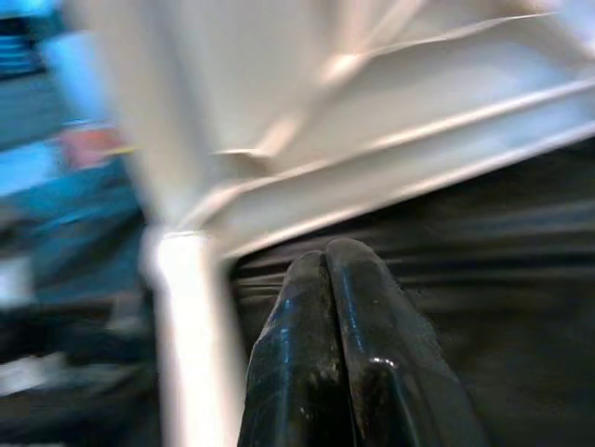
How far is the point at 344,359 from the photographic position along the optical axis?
0.062 m

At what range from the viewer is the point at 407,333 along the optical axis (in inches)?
2.37

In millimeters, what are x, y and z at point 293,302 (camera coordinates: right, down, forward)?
(-1, 16, 71)

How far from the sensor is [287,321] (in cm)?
6.6

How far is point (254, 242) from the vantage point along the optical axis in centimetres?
26.9

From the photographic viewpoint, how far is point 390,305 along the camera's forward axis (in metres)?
0.065

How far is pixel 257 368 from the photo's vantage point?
6.1cm

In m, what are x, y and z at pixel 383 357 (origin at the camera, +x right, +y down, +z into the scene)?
(0.013, 0.021, 0.056)

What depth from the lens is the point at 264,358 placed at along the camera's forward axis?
0.202ft

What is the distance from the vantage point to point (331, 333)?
0.064 m

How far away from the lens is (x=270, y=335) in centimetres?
6.5

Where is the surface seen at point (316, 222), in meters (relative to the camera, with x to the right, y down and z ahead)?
(0.014, 0.002, 0.277)
